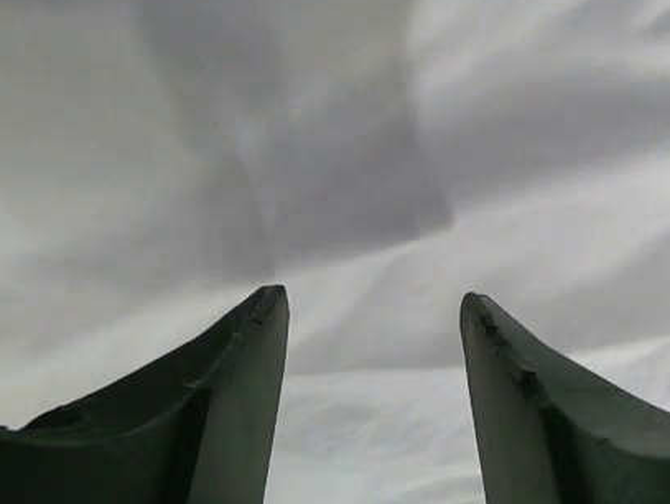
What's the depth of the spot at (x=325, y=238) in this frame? 17.1 cm.
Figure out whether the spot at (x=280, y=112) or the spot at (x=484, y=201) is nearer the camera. The spot at (x=280, y=112).
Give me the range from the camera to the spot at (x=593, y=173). 15.7 cm.
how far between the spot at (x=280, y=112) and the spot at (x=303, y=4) 2.5 cm.
